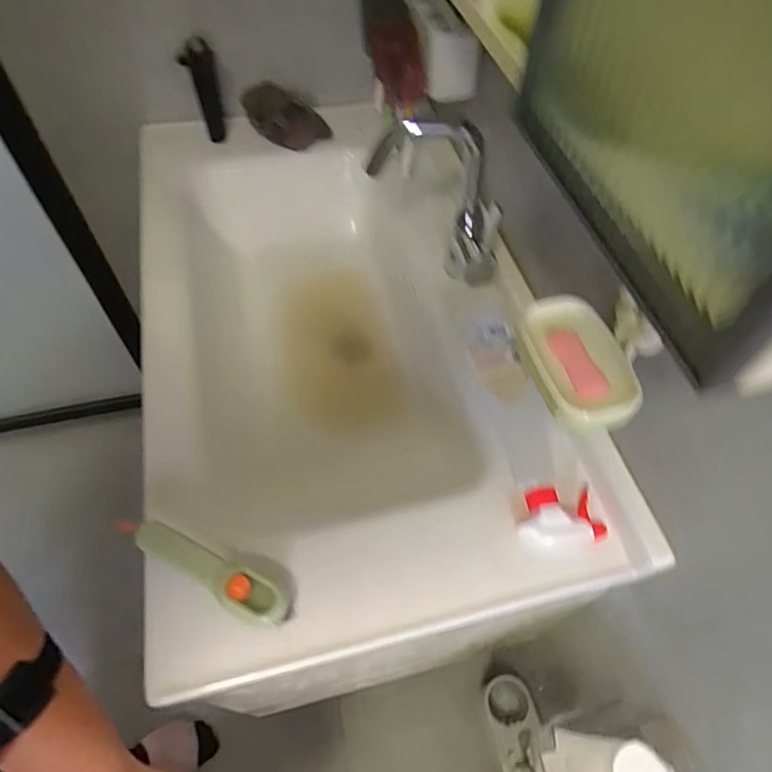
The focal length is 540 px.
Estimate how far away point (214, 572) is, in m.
0.495
